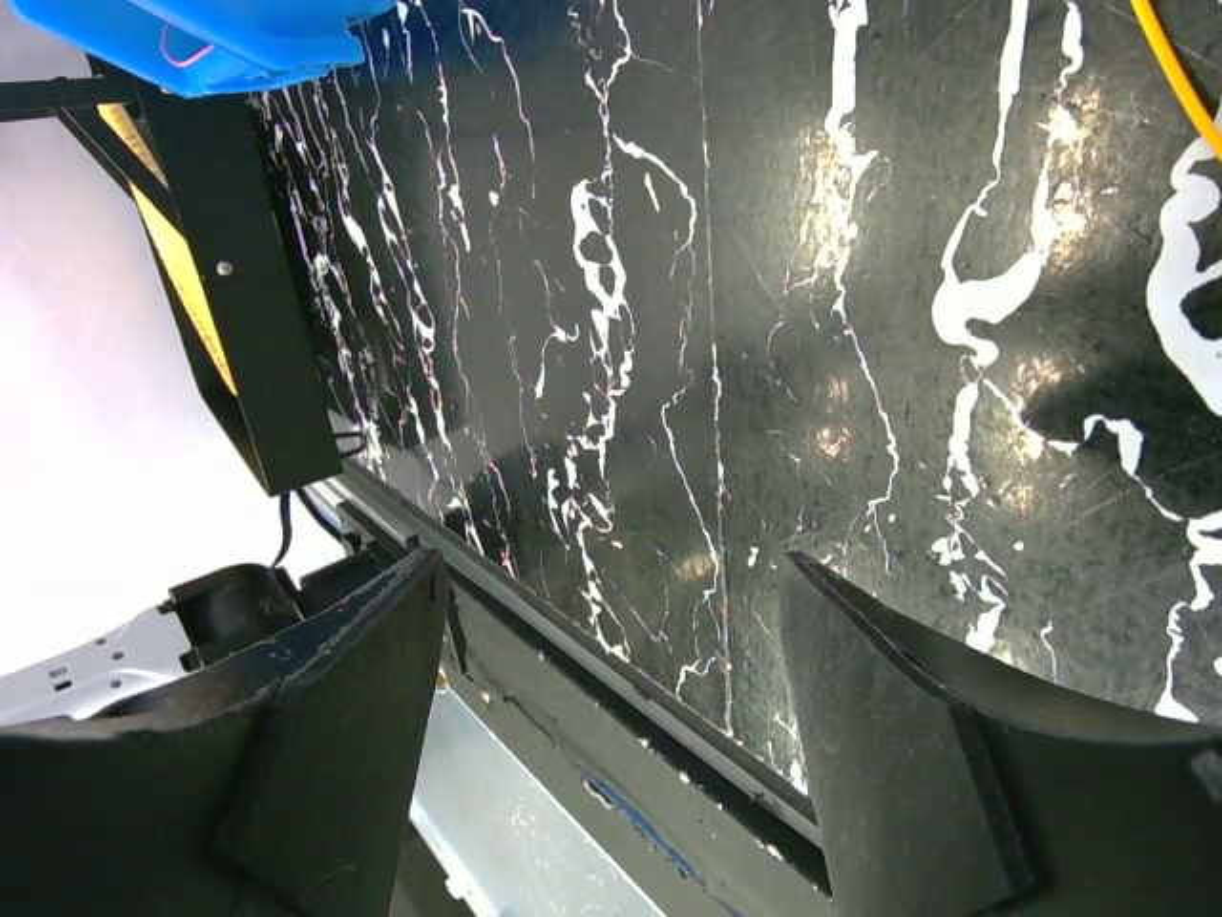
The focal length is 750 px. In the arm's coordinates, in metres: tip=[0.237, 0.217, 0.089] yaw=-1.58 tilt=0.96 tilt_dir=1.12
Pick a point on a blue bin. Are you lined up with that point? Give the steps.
Blue bin: at (167, 42)
Where the gripper would land, going straight down: (852, 448)
Gap right in the image ≈ -0.344 m
Gap up in the image ≈ 0.094 m
Image right, in the arm's axes = (cos(yaw), sin(yaw)) = (cos(-1.58), sin(-1.58)) = (-0.009, -1.000)
Image up, in the arm's axes = (-sin(yaw), cos(yaw)) = (1.000, -0.009)
Move = gap right × image right + gap up × image up = -0.344 × (-0.009, -1.000) + 0.094 × (1.000, -0.009) = (0.097, 0.343) m
Goal = tip + move = (0.237, 0.217) + (0.097, 0.343) = (0.334, 0.560) m
Length of the move = √(0.097² + 0.343²) = 0.356 m
Lined up (within 0.02 m)? 0.356 ≥ 0.02, so no
